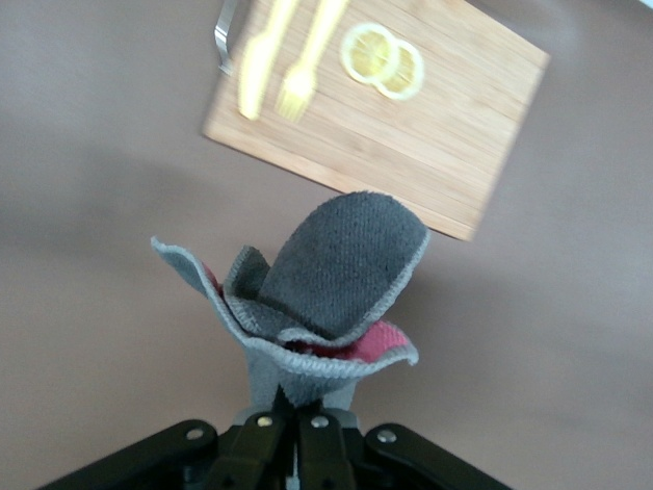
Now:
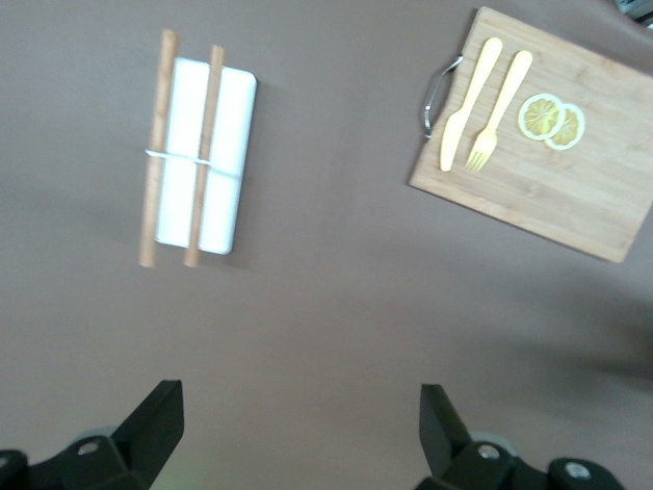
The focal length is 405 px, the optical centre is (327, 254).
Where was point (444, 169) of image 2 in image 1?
[248, 115]
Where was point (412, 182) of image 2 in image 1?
[207, 132]
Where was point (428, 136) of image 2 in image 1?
[224, 69]
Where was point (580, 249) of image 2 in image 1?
[425, 223]
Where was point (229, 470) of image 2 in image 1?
out of view
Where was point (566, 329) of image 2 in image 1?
[413, 319]
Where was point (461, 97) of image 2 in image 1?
[264, 17]
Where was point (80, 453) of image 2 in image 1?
on the gripper
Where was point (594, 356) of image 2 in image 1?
[444, 349]
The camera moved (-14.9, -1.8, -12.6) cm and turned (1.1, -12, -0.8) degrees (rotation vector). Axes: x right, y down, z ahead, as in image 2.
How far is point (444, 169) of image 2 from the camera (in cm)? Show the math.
In image 1: (248, 115)
Lens distortion: small
Corrected for the turn = (248, 115) rotated by (-1.1, 12, 0.8) degrees = (336, 126)
Parallax in x = 336 − 444 = -108 px
Pixels from centre = 336 − 327 = 9 px
Depth = (focal length × move right − pixels from centre × move ahead) / parallax = (405 × (-14.9) − 9 × (-12.6)) / (-108) = (-6034.5 − (-113.4)) / (-108) = -5921.1 / (-108) = 54.8 cm
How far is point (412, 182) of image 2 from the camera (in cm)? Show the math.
In image 1: (207, 132)
Lens distortion: small
Corrected for the turn = (207, 132) rotated by (-1.1, 12, 0.8) degrees = (297, 144)
Parallax in x = 297 − 412 = -115 px
Pixels from centre = 297 − 327 = -30 px
Depth = (focal length × move right − pixels from centre × move ahead) / parallax = (405 × (-14.9) − (-30) × (-12.6)) / (-115) = (-6034.5 − 378) / (-115) = -6412.5 / (-115) = 55.8 cm
